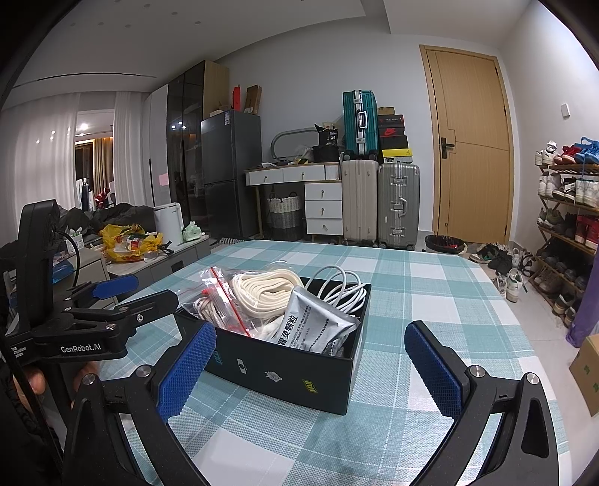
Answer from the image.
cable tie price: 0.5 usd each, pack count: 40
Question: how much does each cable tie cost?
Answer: 0.5 usd

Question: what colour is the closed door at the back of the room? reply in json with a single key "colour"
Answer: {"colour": "light brown"}

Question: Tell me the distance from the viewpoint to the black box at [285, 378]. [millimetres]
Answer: approx. 166 mm

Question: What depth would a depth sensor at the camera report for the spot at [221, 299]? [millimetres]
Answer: approx. 209 mm

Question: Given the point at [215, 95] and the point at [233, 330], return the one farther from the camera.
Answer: the point at [215, 95]

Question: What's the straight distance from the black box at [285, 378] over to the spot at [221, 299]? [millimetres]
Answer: approx. 97 mm

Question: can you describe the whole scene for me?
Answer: a black open box full of white cables and plastic packets sits on a table with a checked cloth, with gripper jaws in the foreground. behind it there are suitcases, a white desk with drawers, a dark fridge and a wooden door. a rack full of shoes stands on the right, and a cluttered surface with a yellow bag is on the left.

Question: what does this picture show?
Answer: a wide-angle view of a lived-in room where robotic grippers are positioned around a box of cables and packets on a table.

